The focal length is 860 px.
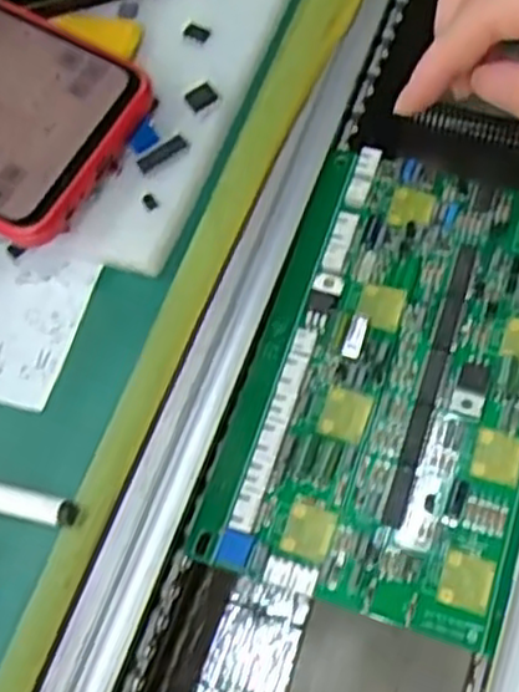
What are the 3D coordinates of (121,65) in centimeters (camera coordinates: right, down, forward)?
(-4.9, -9.9, 30.3)

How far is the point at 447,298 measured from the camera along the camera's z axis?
28.8cm

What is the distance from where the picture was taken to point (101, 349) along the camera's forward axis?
0.292 metres

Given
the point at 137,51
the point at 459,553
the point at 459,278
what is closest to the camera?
the point at 459,553

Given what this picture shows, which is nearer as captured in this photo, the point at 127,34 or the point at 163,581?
the point at 163,581

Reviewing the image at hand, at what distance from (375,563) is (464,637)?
1.31 inches

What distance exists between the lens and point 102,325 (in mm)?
294

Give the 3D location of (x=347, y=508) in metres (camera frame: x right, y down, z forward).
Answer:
(0.028, 0.051, 0.269)

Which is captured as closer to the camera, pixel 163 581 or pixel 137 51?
pixel 163 581

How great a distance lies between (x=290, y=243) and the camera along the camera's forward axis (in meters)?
0.302

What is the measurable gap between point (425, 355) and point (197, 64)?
136 mm

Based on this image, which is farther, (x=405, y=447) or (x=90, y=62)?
(x=90, y=62)

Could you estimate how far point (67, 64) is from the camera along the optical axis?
0.302 metres

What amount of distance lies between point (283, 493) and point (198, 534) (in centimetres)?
2.9

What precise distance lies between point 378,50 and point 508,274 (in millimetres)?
112

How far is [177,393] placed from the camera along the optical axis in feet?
0.908

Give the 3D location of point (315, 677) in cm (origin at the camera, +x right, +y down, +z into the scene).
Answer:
(2.3, 13.2, 34.4)

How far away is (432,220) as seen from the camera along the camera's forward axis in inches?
11.75

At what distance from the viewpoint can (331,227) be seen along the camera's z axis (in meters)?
0.301

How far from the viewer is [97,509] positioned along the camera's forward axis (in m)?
0.265

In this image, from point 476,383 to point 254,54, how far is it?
0.478 ft

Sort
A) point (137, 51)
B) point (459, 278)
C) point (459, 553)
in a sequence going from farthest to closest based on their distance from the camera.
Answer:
1. point (137, 51)
2. point (459, 278)
3. point (459, 553)

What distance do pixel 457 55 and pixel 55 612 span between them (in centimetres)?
20.2
